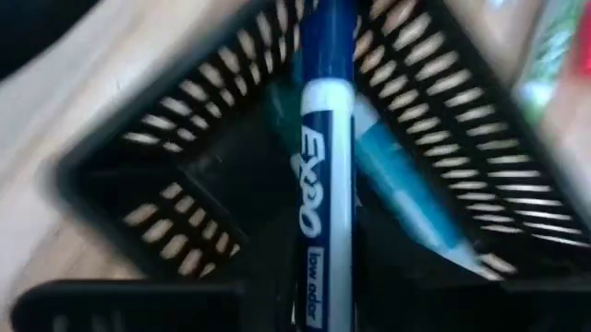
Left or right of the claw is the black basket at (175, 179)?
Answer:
left
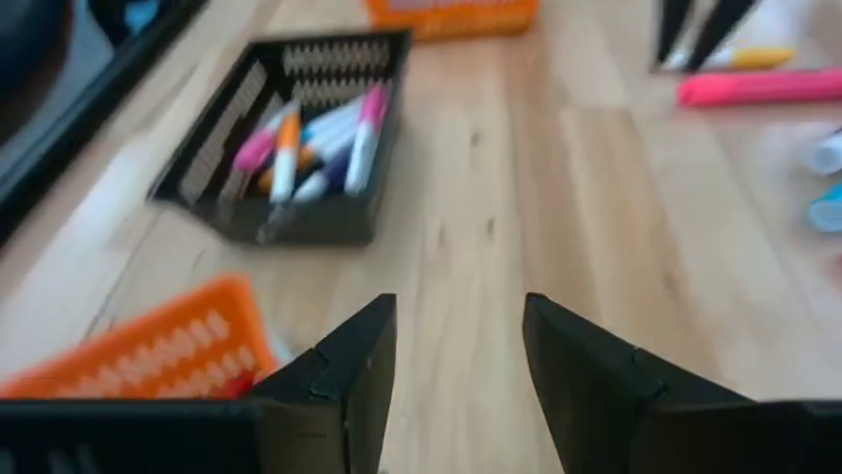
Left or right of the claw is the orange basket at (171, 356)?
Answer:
left
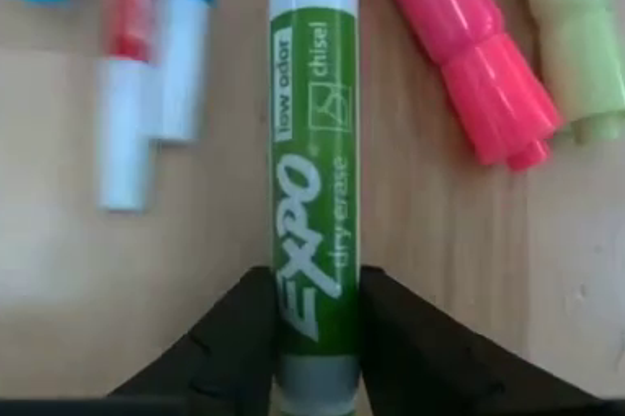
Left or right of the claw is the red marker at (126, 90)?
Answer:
left
